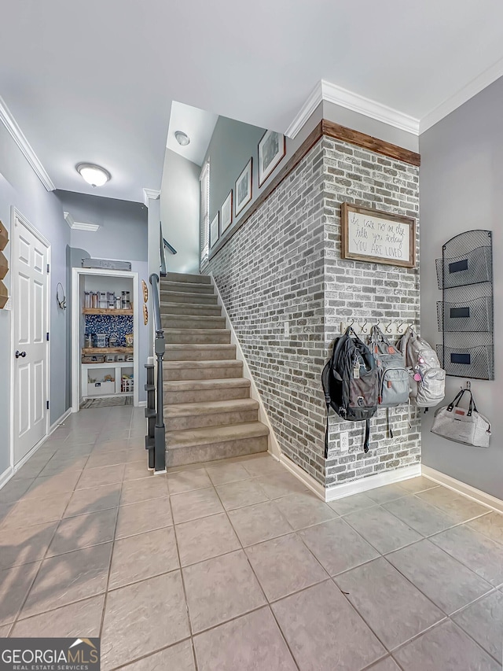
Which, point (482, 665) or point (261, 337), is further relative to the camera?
point (261, 337)

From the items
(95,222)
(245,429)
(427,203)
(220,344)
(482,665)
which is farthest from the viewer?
(95,222)

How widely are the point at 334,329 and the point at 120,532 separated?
1833mm

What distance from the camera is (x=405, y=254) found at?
2289 millimetres

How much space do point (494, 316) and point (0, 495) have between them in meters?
3.62

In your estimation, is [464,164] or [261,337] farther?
[261,337]

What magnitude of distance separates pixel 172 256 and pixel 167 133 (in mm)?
4025

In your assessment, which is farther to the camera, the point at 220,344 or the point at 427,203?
the point at 220,344

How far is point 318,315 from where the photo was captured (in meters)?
2.10

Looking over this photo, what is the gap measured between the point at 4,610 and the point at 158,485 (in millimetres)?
1062

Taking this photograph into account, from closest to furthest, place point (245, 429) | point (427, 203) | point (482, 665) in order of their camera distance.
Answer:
point (482, 665) < point (427, 203) < point (245, 429)

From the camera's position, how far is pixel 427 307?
231 cm

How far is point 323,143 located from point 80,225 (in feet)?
13.1

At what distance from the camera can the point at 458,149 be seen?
210 centimetres

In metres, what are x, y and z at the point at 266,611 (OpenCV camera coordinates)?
(0.06, 1.15, 1.22)

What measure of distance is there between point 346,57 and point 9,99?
244 cm

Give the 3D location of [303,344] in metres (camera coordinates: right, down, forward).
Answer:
(0.41, 0.07, 2.28)

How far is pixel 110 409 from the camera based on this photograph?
15.0 feet

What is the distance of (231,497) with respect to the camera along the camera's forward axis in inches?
81.4

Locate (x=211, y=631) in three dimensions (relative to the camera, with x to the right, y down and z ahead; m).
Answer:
(-0.16, 1.15, 1.14)

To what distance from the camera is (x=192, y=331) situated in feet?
12.8

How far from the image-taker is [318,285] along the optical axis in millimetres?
2100

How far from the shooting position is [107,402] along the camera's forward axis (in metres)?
5.10
